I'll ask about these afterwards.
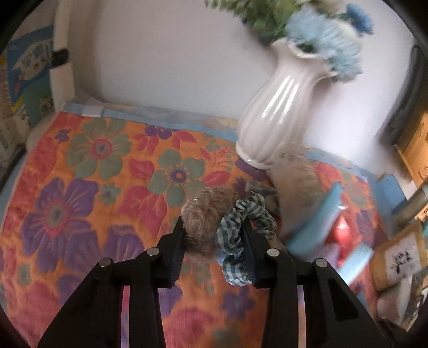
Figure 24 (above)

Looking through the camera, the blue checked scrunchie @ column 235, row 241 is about 10.0cm away.
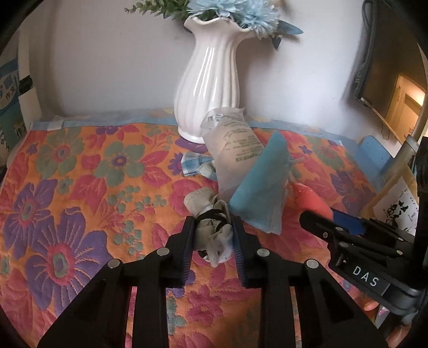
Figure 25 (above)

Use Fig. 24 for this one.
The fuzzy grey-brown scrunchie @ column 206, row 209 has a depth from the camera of 10.3cm.
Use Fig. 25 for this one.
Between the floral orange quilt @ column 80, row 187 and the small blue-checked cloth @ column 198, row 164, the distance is 14.2cm.
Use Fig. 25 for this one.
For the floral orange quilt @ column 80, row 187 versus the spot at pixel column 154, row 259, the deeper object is the floral orange quilt @ column 80, row 187.
